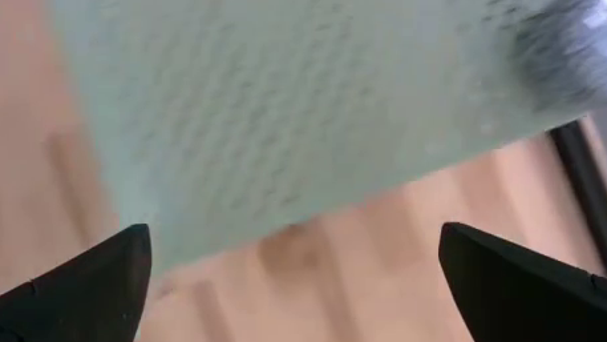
Am I right that the spot at (60, 304) is closer to the camera than the spot at (85, 85), or not?

Yep.

closer to camera: the spot at (516, 330) or the spot at (4, 16)? Answer in a sentence.

Out of the spot at (516, 330) and the spot at (4, 16), closest to the camera is the spot at (516, 330).

How far back from the spot at (530, 278) is the spot at (510, 81) along the optical axis? Answer in a sentence.

In this image, the spot at (510, 81) is behind the spot at (530, 278) by roughly 0.166 metres.

What is the depth value of the spot at (586, 9)? Answer in a sentence.

The camera is separated from the spot at (586, 9) by 0.211 metres.

Roughly how far is the spot at (85, 85) from the spot at (4, 16) in the actual scene? Answer in a sentence.

Going straight from the spot at (85, 85) to the spot at (4, 16) covers 0.201 metres.

Between the spot at (586, 9) and the spot at (530, 278), how far is it? Answer in a sentence.

A string stretched from the spot at (530, 278) to the spot at (586, 9) would measure 0.182 metres.

